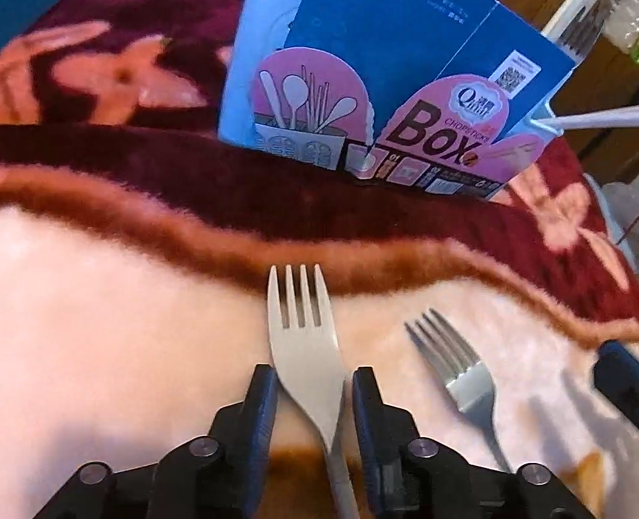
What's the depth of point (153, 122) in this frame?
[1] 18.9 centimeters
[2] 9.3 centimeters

[1] 18.9 centimeters

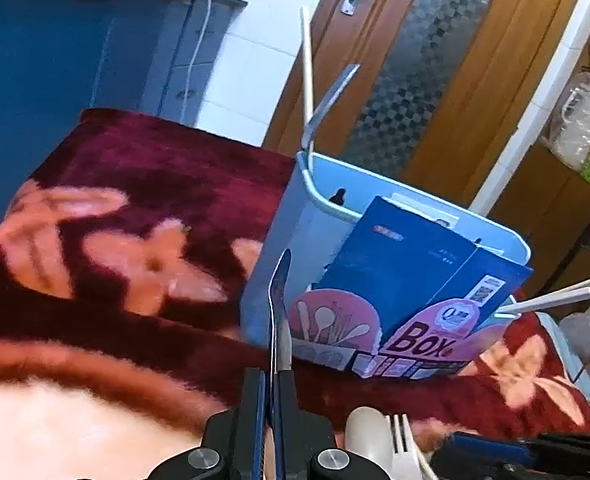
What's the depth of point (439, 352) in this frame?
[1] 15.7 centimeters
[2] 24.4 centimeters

[2] 24.4 centimeters

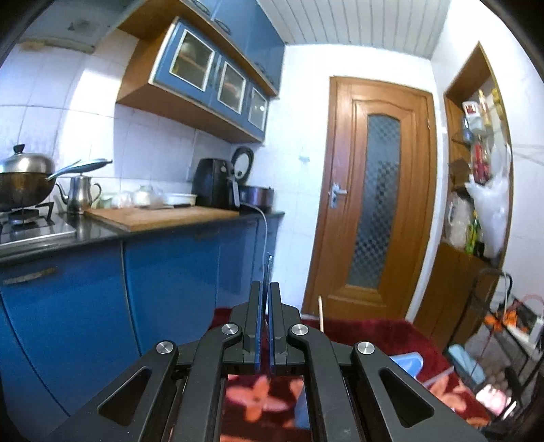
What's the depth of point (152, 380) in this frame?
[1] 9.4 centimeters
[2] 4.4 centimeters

[2] 4.4 centimeters

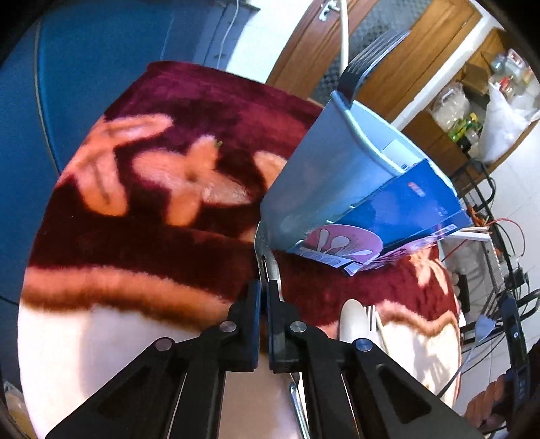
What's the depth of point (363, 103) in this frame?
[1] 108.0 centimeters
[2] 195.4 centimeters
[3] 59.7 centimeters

[1] 108.0 centimeters

